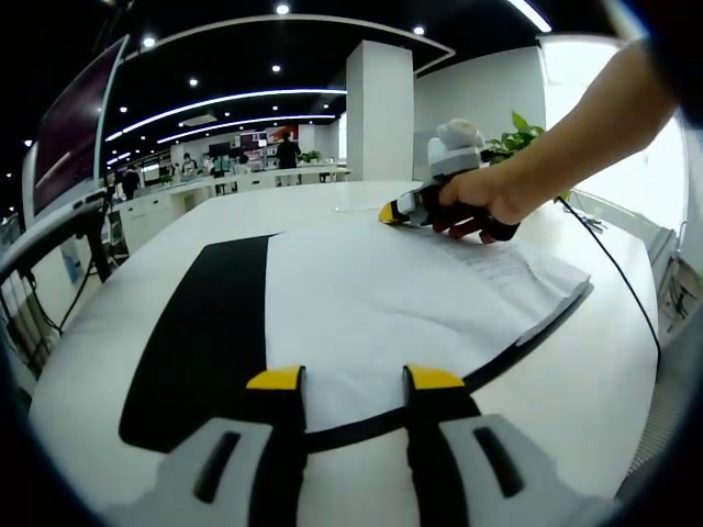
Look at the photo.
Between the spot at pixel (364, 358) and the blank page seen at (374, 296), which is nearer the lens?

The spot at pixel (364, 358) is in front.

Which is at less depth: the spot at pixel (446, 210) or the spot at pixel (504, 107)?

Pretty sure it's the spot at pixel (446, 210).

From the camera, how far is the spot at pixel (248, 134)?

4.036 m, roughly.

